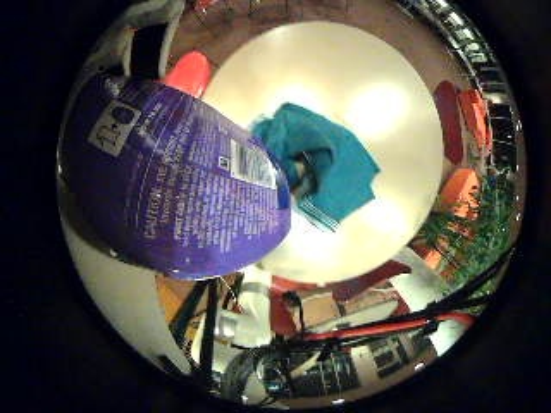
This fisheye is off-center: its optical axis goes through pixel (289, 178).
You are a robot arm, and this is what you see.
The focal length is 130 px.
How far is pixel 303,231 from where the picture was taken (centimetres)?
Roughly 35.2 cm.
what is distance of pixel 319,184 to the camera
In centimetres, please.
Roughly 21.5 cm.
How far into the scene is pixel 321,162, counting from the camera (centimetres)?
Roughly 20.7 cm.
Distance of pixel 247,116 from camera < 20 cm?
No.
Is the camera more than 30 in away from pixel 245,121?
No.
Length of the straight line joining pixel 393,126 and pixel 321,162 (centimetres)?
Roughly 31.9 cm.
